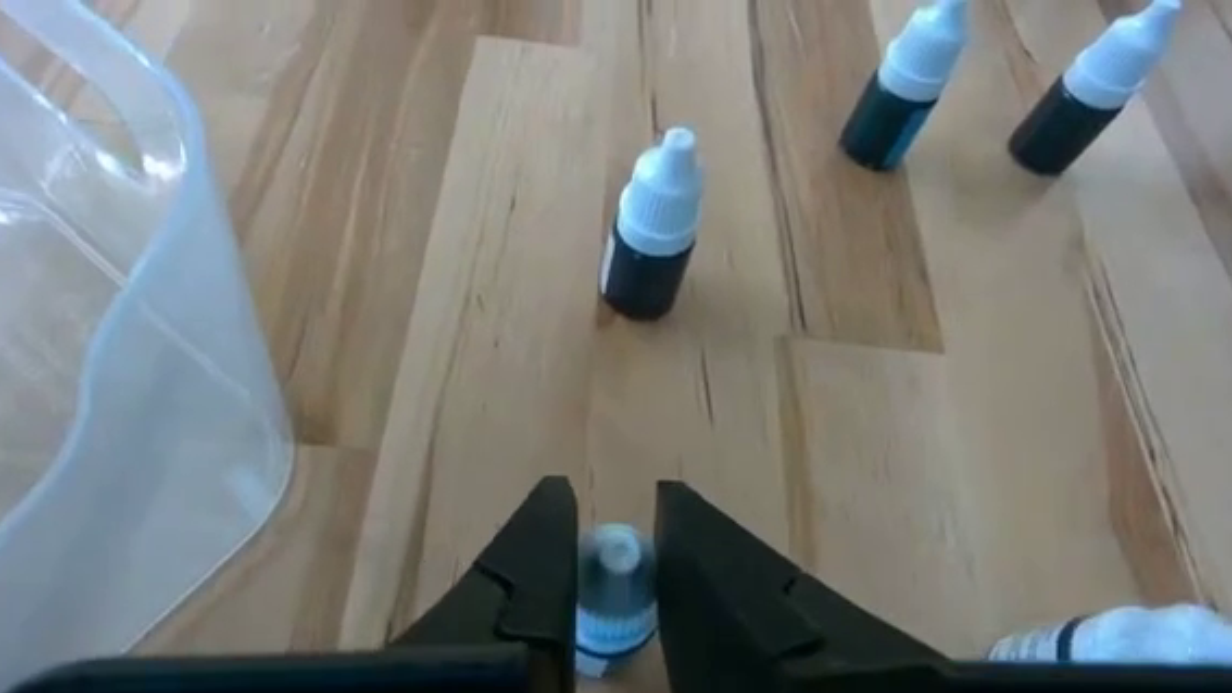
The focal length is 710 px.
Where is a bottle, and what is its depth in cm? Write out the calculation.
Position in the image: (1076, 109)
Edges: (1075, 61), (1124, 105)
Span in the image = √((1124 - 1075)² + (105 - 61)²) = 66 px
Physical span ≈ 1.8 cm
Depth = focal length · physical span / span in the image = 710 · 1.8 / 66 = 19.4 cm
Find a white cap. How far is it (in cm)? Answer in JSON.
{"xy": [1107, 77], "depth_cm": 19.1}
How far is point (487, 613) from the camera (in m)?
0.065
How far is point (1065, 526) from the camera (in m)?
0.159
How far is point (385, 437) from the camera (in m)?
0.156
